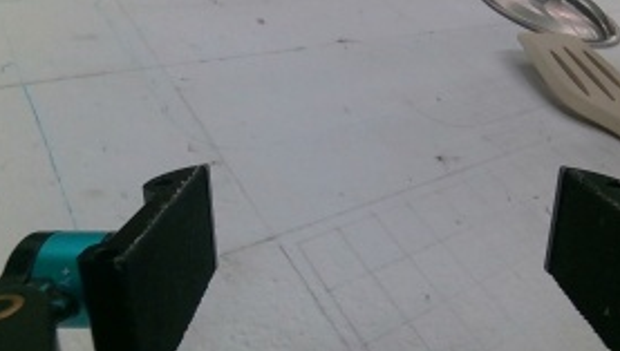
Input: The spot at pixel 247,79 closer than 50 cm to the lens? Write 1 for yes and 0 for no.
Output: 1
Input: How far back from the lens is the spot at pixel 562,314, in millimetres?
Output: Maybe 193 mm.
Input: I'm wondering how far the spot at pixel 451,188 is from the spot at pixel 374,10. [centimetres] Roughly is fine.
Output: ~20 cm
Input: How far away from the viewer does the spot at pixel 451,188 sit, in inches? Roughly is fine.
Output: About 9 in.
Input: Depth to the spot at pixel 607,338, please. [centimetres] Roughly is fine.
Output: The camera is 8 cm from the spot at pixel 607,338.
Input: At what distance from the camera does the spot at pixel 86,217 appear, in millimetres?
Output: I'd say 185 mm.
